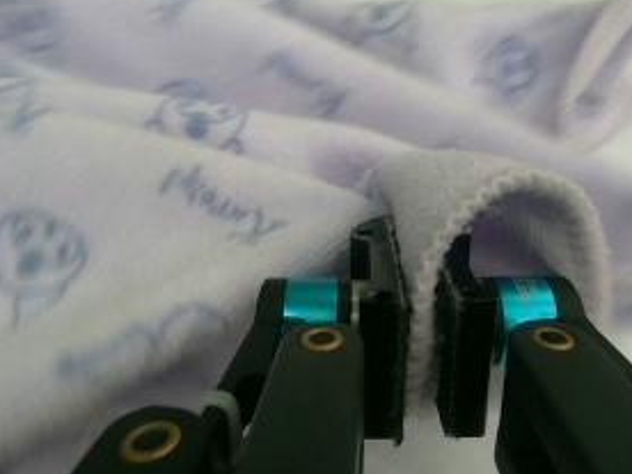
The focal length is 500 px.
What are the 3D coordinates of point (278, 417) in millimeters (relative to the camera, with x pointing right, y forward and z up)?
(-4, 56, -20)

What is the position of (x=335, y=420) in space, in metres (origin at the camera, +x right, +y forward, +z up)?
(0.002, 0.056, -0.021)

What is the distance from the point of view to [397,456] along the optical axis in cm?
12.2

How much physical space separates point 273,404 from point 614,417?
39mm

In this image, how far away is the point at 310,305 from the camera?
0.278 ft

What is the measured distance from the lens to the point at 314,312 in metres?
0.084

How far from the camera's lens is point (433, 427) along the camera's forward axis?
12.6 cm

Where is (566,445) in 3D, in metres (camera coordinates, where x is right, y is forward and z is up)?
(0.028, 0.052, -0.023)

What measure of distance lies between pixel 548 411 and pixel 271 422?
0.033m

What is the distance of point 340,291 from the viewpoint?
8.6 cm

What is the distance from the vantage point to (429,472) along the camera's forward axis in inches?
4.75

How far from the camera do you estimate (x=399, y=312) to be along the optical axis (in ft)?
0.259

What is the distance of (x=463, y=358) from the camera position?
7.8 centimetres

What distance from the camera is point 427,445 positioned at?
0.407ft
